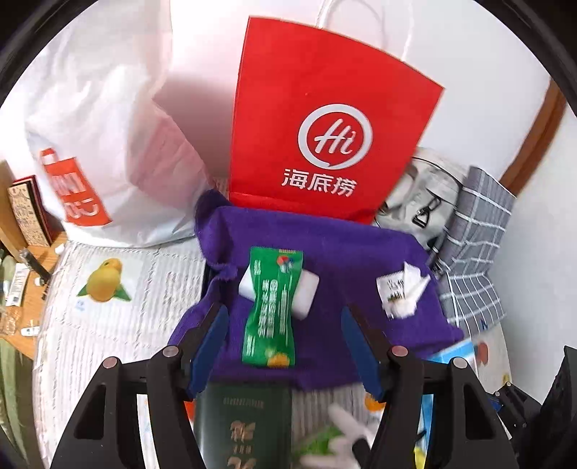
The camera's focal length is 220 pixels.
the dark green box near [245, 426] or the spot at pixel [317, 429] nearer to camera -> It's the dark green box near [245, 426].
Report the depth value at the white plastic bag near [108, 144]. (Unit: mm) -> That's 115 mm.
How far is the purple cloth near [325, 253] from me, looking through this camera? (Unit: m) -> Approximately 0.31 m.
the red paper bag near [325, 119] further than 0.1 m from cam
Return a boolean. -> True
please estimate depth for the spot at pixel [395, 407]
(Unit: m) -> Around 0.05 m.
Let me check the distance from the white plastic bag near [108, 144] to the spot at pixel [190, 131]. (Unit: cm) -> I'd say 21 cm.
